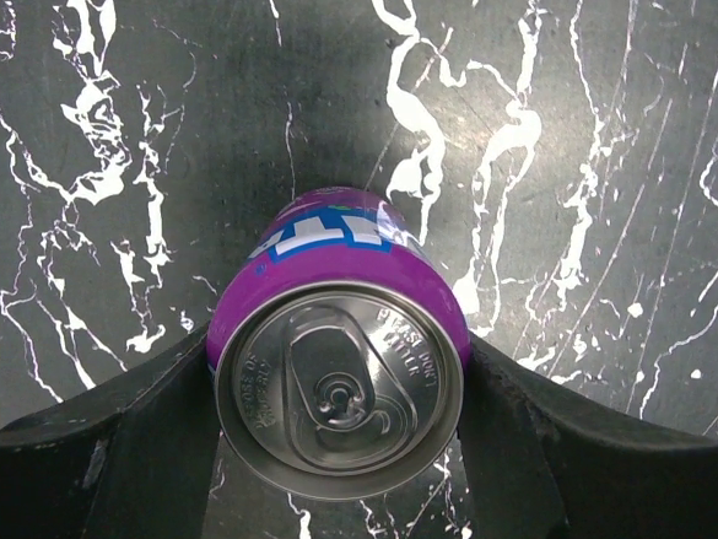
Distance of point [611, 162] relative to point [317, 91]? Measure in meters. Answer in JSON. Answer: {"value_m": 0.127}
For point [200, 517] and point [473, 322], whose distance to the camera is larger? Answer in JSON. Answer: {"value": "point [473, 322]"}
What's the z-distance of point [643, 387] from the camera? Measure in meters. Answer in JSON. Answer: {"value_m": 0.237}
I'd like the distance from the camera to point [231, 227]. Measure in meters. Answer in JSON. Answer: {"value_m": 0.215}
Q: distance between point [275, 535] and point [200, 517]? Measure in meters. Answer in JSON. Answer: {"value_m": 0.186}
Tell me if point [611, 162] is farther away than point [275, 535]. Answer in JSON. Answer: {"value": false}
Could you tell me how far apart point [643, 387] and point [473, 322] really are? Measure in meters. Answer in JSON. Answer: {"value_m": 0.093}
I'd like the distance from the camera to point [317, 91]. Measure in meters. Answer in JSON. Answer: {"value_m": 0.197}
